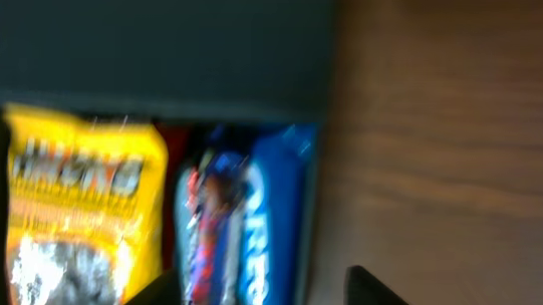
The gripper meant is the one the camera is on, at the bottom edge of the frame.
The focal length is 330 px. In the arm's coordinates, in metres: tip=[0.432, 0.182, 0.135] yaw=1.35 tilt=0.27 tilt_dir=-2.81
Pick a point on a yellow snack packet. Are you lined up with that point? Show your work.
Yellow snack packet: pixel (85, 168)
Where the gripper would land: (283, 205)
Gap right in the picture ~ -0.113 m
Gap up in the picture ~ 0.020 m
Picture right, in the arm's axes = (cos(yaw), sin(yaw)) = (cos(1.35), sin(1.35)) = (0.219, 0.976)
Picture up, in the arm's axes = (-sin(yaw), cos(yaw)) = (-0.976, 0.219)
Move = gap right * picture right + gap up * picture up = -0.113 * (0.219, 0.976) + 0.020 * (-0.976, 0.219) = (-0.044, -0.106) m
New position = tip + move = (0.432, 0.182) + (-0.044, -0.106) = (0.388, 0.076) m
Length of the move = sqrt((-0.044)**2 + (-0.106)**2) = 0.115 m
Lined up (within 0.02 m)? 0.115 >= 0.02, so no
